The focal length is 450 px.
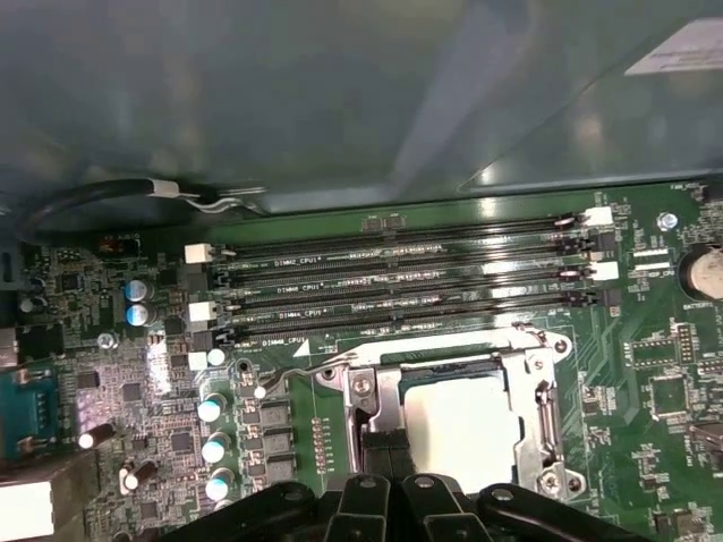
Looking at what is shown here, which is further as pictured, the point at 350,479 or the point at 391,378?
the point at 391,378

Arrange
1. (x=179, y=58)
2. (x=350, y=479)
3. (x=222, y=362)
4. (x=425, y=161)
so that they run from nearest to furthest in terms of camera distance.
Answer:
(x=179, y=58)
(x=350, y=479)
(x=425, y=161)
(x=222, y=362)

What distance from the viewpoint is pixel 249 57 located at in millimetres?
69

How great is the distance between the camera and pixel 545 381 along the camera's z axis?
0.175 metres

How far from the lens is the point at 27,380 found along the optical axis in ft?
0.531

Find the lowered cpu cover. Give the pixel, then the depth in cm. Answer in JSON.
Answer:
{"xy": [379, 396], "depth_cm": 16.9}

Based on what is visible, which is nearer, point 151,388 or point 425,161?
point 425,161

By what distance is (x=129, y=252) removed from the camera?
171 millimetres

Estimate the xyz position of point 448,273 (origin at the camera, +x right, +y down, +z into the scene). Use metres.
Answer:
(0.034, 0.001, 0.178)

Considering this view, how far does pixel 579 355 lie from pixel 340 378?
0.321ft

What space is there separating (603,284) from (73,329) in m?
0.202

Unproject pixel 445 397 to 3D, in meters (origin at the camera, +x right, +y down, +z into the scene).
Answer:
(0.032, 0.048, 0.170)

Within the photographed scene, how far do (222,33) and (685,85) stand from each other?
8.8cm

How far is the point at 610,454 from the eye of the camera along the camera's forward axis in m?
0.182

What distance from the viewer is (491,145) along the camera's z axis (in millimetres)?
121

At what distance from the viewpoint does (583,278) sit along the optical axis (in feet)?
0.571

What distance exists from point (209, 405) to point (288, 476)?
0.040 meters

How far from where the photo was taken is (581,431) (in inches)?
7.14
